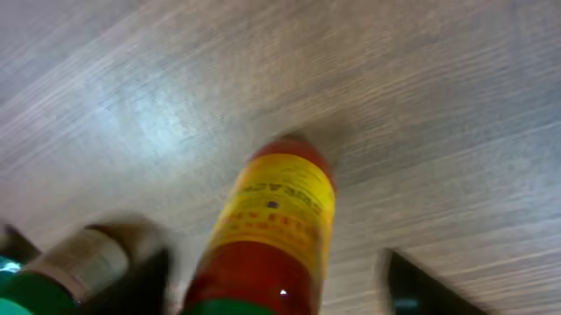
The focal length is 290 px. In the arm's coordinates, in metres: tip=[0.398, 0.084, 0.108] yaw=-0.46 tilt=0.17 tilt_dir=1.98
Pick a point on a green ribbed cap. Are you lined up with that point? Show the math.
Green ribbed cap: pixel (30, 289)
Going straight down, the gripper lands at: (284, 230)
Offset right in the picture ≈ -0.179 m
Offset up in the picture ≈ -0.085 m
Picture right, in the arm's axes = (cos(yaw), sin(yaw)) = (cos(-0.46), sin(-0.46)) = (0.896, -0.444)
Picture up, in the arm's axes = (-sin(yaw), cos(yaw)) = (0.444, 0.896)
Move = offset right * picture right + offset up * picture up = -0.179 * (0.896, -0.444) + (-0.085) * (0.444, 0.896) = (-0.198, 0.003) m
New position = tip + move = (0.398, 0.084) + (-0.198, 0.003) = (0.200, 0.087) m
Length of the move = sqrt((-0.198)^2 + 0.003^2) = 0.198 m
Lined up (within 0.02 m)? 0.198 >= 0.02, so no
